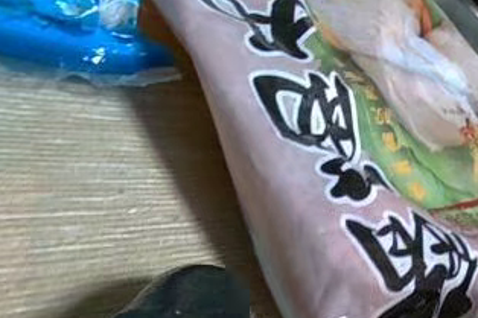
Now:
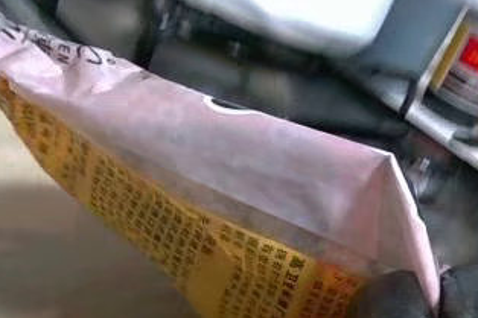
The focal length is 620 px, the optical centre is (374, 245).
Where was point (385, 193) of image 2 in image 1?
moved
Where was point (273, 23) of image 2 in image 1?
out of view
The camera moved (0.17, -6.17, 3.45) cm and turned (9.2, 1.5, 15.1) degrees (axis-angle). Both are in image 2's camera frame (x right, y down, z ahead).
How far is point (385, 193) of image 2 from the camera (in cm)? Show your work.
Match in image 1: it moved, so can't triangulate
Depth ≈ 10.2 cm
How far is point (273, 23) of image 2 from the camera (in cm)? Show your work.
Match in image 1: out of view, so can't triangulate
Depth ≈ 34.9 cm
